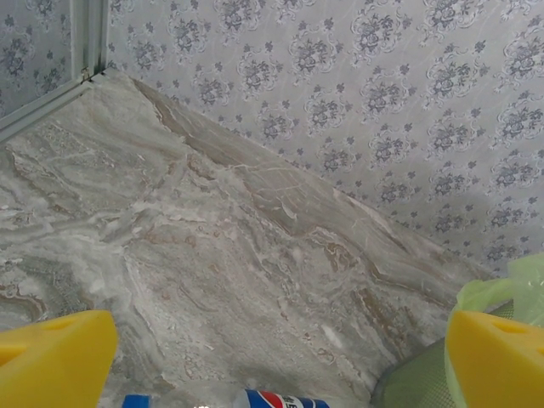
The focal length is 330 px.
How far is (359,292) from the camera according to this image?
0.45 metres

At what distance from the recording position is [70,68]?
520 mm

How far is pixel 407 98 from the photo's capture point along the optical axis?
1.517 feet

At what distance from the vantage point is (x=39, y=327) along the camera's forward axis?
0.255ft

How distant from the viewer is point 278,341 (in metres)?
0.36

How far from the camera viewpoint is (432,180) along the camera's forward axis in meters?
0.54

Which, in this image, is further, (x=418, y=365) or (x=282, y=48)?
(x=282, y=48)

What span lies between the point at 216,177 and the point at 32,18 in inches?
11.82

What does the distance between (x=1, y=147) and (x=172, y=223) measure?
20.4cm

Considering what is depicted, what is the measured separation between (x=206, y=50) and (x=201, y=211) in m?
0.25

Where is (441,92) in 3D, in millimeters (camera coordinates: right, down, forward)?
(223, -151, 446)

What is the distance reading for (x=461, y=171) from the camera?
1.683 feet

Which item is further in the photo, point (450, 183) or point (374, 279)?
point (450, 183)

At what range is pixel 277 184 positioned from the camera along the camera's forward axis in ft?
1.69

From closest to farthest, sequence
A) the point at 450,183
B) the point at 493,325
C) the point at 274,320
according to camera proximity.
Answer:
the point at 493,325 < the point at 274,320 < the point at 450,183

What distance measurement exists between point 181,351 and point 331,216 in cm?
29.7

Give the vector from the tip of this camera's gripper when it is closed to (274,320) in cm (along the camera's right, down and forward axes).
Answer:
(-0.3, 9.6, 28.1)

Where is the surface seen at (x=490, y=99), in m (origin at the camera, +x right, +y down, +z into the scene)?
(0.283, -0.138, 0.436)

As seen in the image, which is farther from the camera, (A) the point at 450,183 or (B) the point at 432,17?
(A) the point at 450,183

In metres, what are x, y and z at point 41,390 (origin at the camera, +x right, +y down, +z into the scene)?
(-0.047, 0.037, 0.066)

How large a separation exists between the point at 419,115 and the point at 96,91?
46.6cm

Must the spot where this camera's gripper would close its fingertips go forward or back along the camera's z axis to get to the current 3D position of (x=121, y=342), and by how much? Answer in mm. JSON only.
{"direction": "forward", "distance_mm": 207}

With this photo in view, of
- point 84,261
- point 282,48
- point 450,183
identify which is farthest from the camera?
point 450,183

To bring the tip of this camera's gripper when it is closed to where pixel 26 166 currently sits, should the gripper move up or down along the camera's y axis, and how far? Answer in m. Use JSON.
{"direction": "up", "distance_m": 0.077}

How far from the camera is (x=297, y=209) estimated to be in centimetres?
49.8

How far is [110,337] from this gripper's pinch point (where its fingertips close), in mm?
47

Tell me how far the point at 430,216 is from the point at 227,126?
0.39 meters
